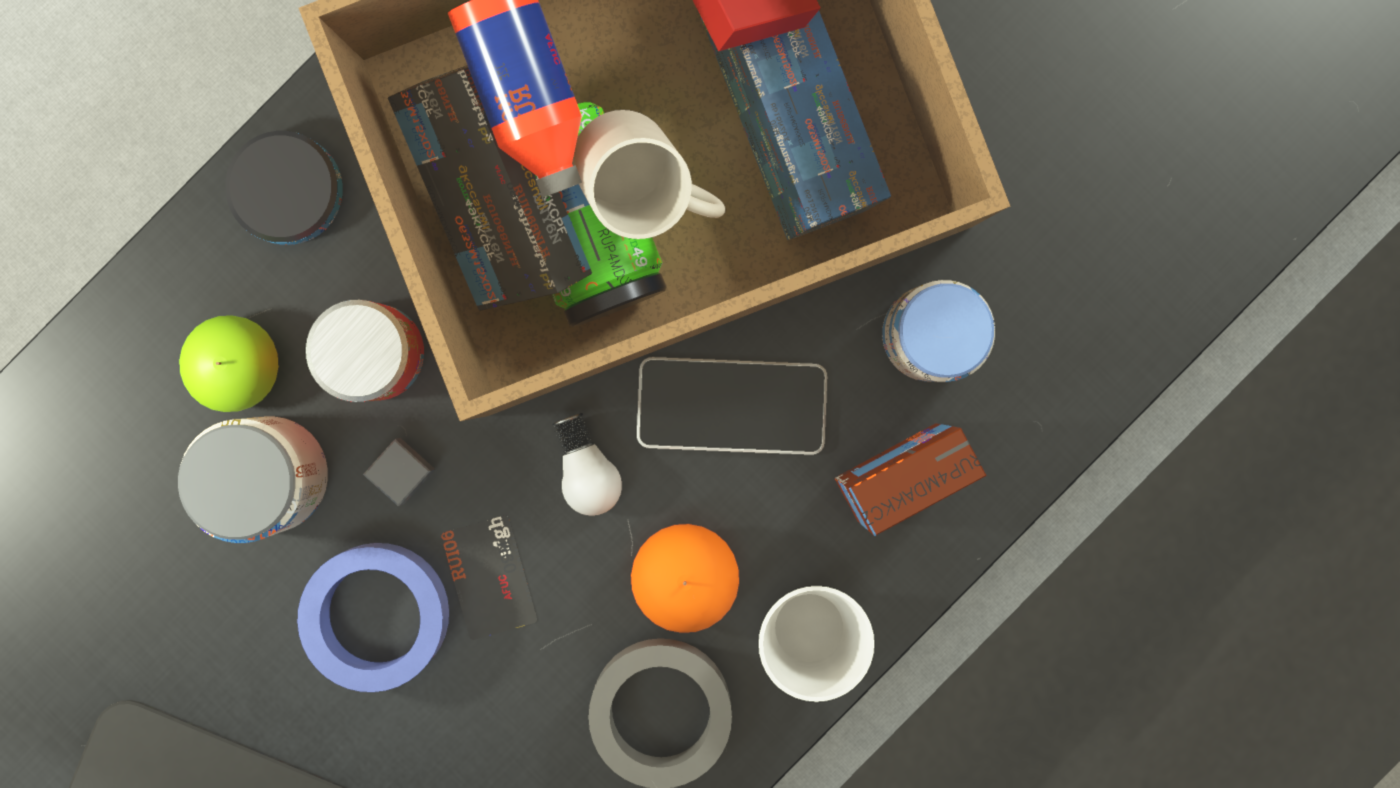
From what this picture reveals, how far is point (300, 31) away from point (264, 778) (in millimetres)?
1087

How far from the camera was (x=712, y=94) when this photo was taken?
180.5 cm

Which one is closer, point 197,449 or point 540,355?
point 197,449

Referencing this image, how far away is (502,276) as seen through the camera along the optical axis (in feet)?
5.676

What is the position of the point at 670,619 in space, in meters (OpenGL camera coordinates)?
(-0.022, -0.168, -1.746)

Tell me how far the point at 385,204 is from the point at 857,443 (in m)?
0.434

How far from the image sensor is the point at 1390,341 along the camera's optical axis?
7.182 feet

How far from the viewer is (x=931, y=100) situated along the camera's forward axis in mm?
1685

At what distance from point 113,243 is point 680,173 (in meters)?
1.157

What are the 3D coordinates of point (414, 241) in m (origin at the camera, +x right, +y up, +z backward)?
(-0.200, 0.107, -1.646)

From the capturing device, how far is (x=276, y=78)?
103.31 inches

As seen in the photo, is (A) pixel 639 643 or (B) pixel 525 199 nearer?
(B) pixel 525 199

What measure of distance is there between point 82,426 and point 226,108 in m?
0.887

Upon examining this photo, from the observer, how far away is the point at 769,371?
1801 mm

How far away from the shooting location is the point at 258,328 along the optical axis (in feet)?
5.797

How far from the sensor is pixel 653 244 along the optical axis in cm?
175.3

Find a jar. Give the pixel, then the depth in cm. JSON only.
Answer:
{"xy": [939, 332], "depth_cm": 167.9}
